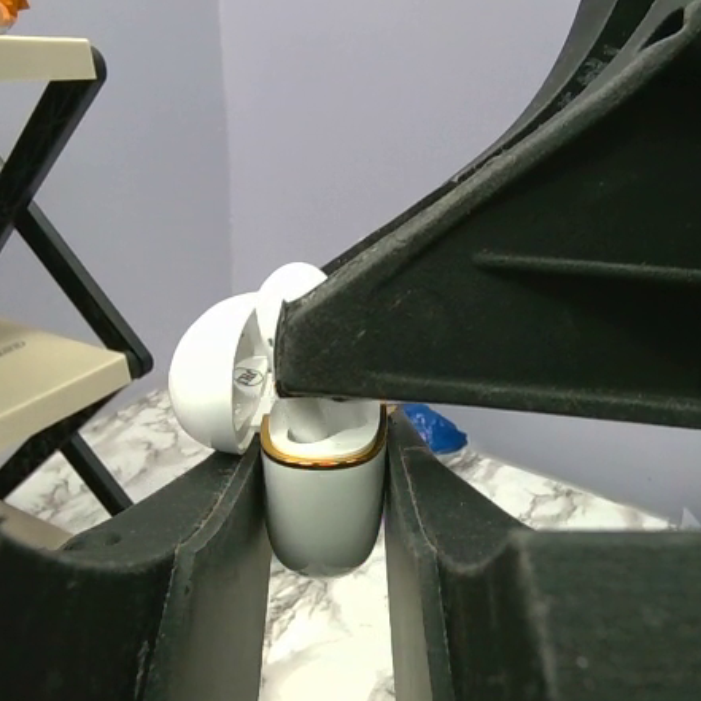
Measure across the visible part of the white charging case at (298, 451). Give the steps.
Actual size ≈ 5.3 cm
Opposite edges: (228, 299), (352, 569)
Apparent size = √((352 - 228)² + (569 - 299)²) = 297 px
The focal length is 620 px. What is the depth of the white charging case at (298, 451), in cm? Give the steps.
Distance = focal length · actual size / apparent size = 620 · 5.3 / 297 = 11.1 cm
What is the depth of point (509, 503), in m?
0.671
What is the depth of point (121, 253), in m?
0.765
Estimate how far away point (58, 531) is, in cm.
55.7
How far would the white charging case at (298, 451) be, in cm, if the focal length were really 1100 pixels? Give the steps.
Distance = focal length · actual size / apparent size = 1100 · 5.3 / 297 = 19.6 cm
